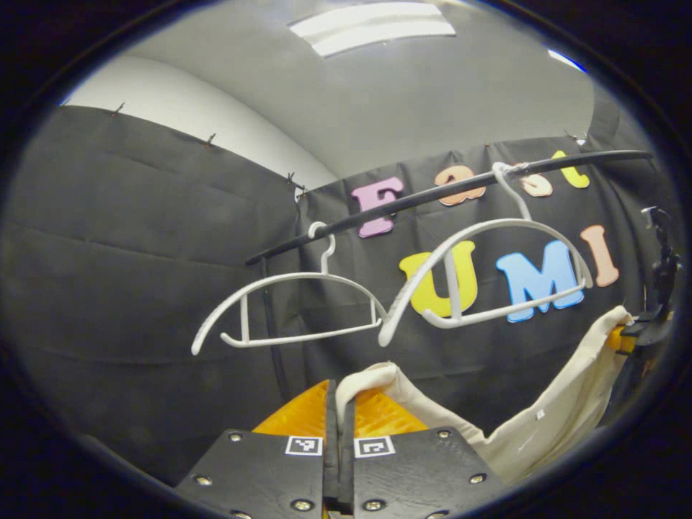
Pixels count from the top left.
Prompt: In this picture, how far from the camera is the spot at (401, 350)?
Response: 78.5 cm.

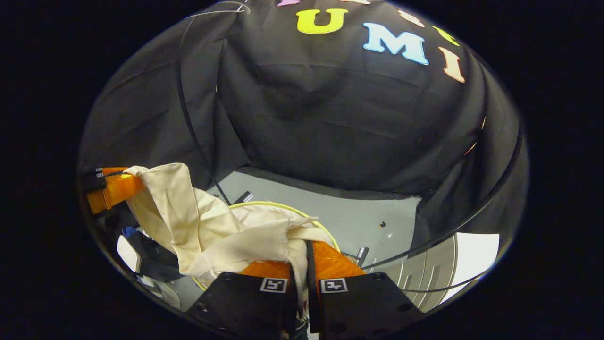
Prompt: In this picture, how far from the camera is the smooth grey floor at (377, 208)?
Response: 92.0 cm.

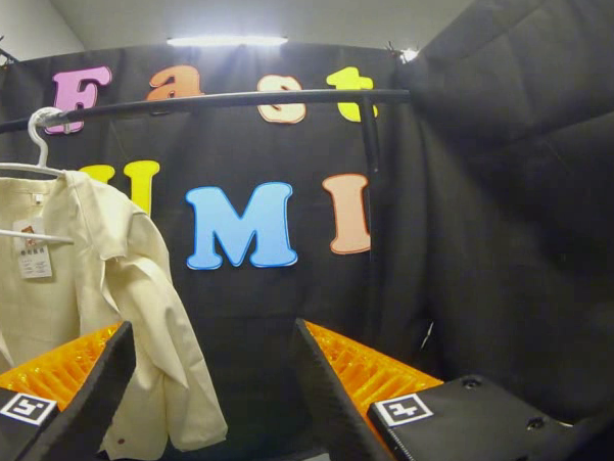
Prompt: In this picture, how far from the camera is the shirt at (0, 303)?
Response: 26.8 cm.

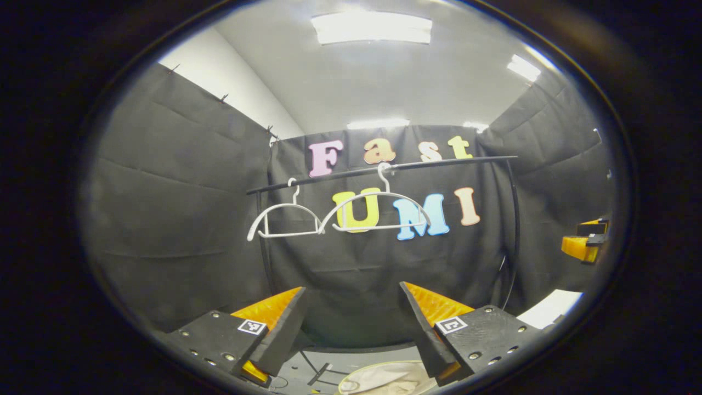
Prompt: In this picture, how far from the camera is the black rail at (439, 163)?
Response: 48.5 cm.

